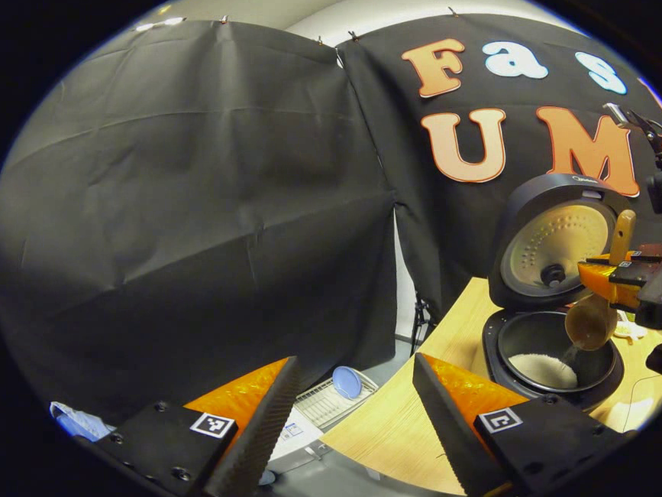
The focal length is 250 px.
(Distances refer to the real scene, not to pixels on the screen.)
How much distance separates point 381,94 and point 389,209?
0.618 m

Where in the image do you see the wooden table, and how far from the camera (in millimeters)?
[394, 430], 279 millimeters

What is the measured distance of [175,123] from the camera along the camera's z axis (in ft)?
1.363

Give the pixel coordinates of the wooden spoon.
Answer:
(590, 323)

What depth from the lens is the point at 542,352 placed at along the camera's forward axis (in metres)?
0.288

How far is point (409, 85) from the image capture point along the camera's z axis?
2.485 ft

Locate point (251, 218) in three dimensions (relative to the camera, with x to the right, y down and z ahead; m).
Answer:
(-0.188, -0.081, 0.552)

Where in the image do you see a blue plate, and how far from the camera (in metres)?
(348, 382), 1.056 metres

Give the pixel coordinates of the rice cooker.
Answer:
(550,361)

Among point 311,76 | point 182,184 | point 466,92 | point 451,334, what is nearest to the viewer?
point 182,184

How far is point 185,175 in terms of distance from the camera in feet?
1.461

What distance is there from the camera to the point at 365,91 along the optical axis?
90.5 centimetres

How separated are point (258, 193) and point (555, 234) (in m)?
0.610

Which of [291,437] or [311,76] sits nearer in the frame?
[291,437]

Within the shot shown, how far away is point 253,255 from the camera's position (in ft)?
1.801

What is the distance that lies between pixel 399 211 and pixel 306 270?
0.564m

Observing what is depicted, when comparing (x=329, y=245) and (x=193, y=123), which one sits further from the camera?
(x=329, y=245)

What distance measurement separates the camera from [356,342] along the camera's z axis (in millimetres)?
1111

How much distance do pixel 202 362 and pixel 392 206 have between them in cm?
95.1

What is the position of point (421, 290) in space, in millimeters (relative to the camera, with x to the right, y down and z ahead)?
(453, 240, 1141)

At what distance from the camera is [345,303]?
0.909 m
